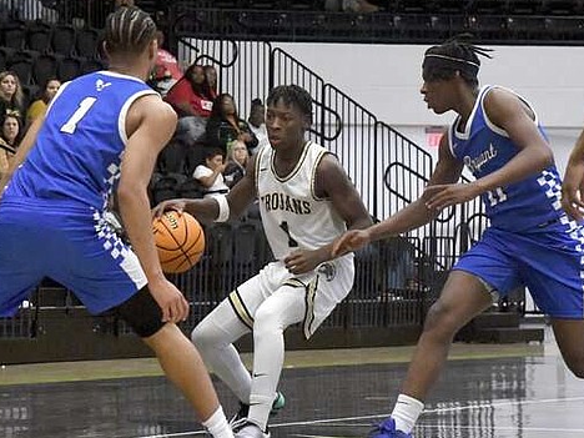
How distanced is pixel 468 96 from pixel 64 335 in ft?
28.2

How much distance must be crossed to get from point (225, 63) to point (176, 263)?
14.3m

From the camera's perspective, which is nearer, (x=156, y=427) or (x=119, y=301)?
(x=119, y=301)

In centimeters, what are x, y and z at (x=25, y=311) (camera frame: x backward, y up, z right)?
(-1490, -84, -242)

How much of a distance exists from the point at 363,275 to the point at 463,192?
11.7 m

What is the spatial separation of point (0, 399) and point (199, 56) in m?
9.95

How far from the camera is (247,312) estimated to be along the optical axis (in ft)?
25.4

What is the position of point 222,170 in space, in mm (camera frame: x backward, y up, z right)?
(-17411, 518, -736)

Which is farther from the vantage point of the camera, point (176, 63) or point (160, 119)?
point (176, 63)

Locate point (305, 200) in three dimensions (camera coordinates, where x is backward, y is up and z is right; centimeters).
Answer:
(-779, 9, 6)

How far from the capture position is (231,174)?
57.6ft

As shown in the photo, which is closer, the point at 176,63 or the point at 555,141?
the point at 176,63

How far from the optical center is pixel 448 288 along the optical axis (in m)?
7.05

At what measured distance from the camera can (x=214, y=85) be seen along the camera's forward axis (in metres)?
19.9

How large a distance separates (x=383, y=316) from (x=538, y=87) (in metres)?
7.34

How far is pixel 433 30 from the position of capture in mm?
24026

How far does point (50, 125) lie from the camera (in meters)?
6.40

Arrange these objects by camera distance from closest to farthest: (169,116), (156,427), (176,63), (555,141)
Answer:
(169,116) < (156,427) < (176,63) < (555,141)

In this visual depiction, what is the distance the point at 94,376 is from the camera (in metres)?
13.1

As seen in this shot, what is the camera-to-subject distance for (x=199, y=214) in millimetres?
8006

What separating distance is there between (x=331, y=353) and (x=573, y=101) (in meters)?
9.37

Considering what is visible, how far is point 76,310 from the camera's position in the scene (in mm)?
15384

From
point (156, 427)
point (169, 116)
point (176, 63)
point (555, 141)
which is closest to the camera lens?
point (169, 116)
